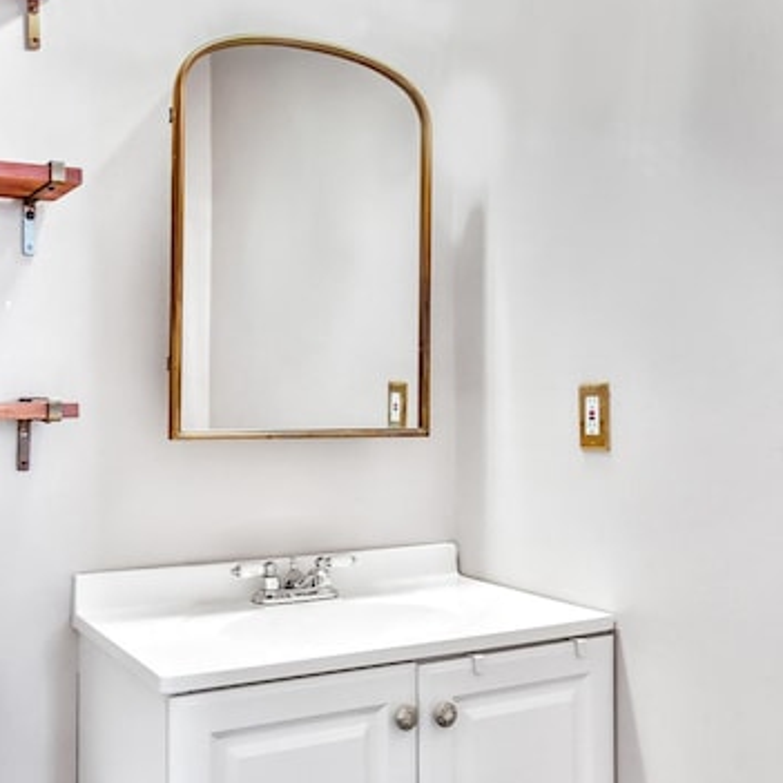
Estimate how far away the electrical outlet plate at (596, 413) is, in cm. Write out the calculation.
Edges: (594, 382), (595, 453)
Real size ~ 12.2 cm
Size in pixels = sqrt((595 - 594)**2 + (453 - 382)**2) = 71 px
Focal length ~ 1080 px
Distance from the camera = focal length * real size / size in pixels = 1080 * 12.2 / 71 = 185.6 cm
